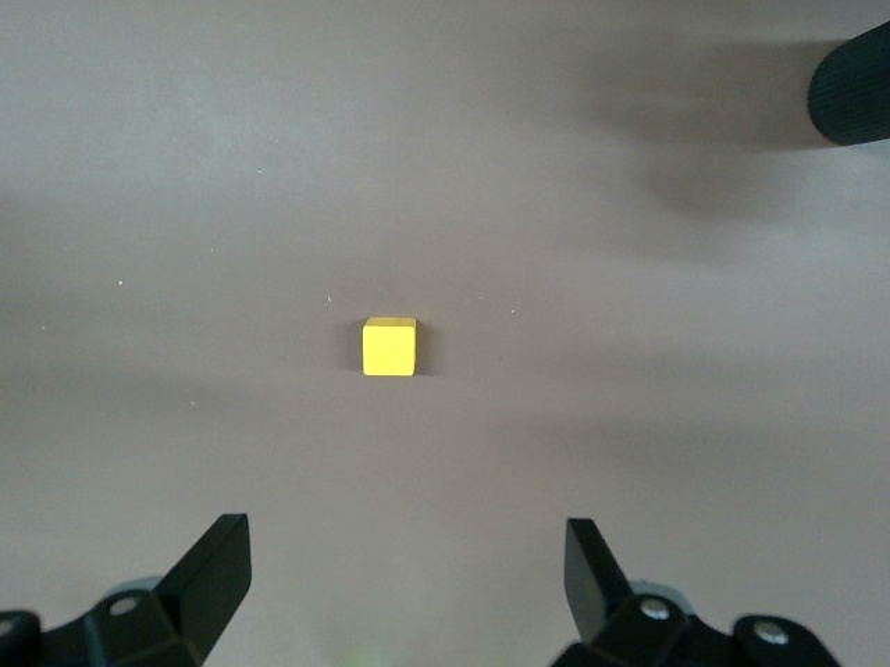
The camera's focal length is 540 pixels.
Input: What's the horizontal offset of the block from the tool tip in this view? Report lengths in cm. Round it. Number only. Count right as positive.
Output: -4
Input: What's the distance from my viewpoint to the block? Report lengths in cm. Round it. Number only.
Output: 52
